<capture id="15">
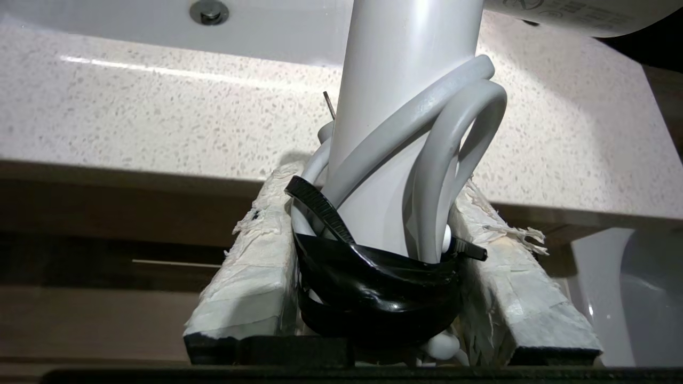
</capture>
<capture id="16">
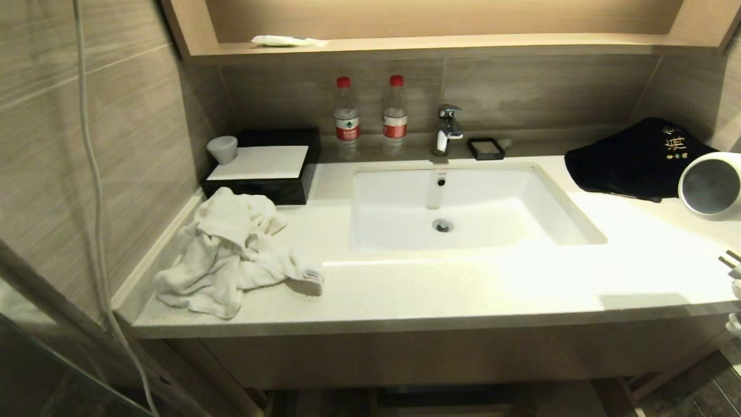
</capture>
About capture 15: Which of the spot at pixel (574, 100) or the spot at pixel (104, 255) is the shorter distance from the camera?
the spot at pixel (574, 100)
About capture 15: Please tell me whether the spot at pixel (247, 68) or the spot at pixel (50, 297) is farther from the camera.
the spot at pixel (50, 297)
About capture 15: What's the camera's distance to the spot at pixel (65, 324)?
690 mm
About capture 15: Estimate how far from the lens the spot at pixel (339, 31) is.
531 mm
